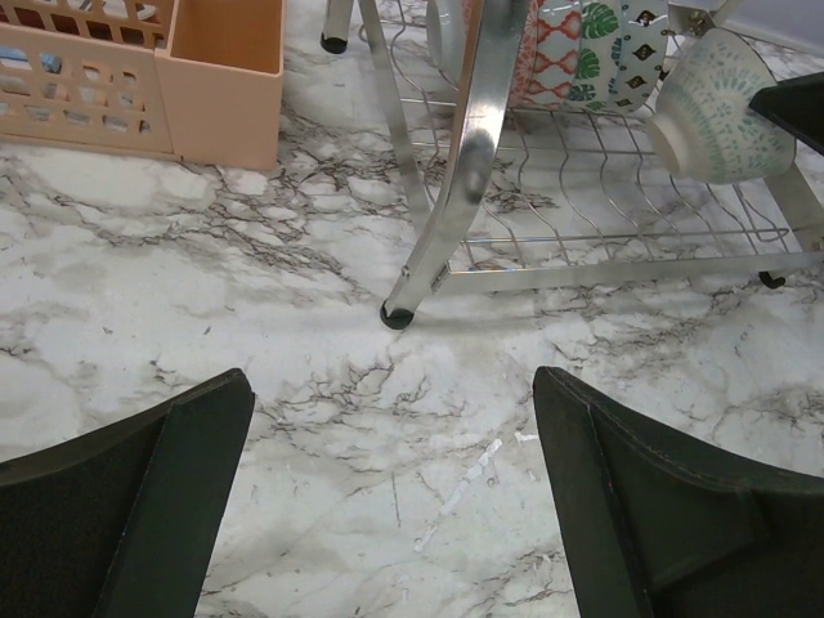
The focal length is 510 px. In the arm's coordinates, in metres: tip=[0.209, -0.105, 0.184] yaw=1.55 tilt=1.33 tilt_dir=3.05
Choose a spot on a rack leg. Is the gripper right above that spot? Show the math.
Rack leg: pixel (332, 37)
Going straight down, the gripper lands at: (327, 468)
Offset right in the image ≈ -0.021 m
Offset up in the image ≈ 0.356 m
Image right, in the arm's axes = (cos(yaw), sin(yaw)) = (cos(1.55), sin(1.55)) = (0.021, 1.000)
Image up, in the arm's axes = (-sin(yaw), cos(yaw)) = (-1.000, 0.021)
Move = offset right × image right + offset up × image up = -0.021 × (0.021, 1.000) + 0.356 × (-1.000, 0.021) = (-0.356, -0.014) m
Target = tip + move = (0.209, -0.105) + (-0.356, -0.014) = (-0.147, -0.119) m
Distance to move = √((-0.356)² + (-0.014)²) = 0.356 m
Lined up (within 0.02 m)? 0.356 ≥ 0.02, so no
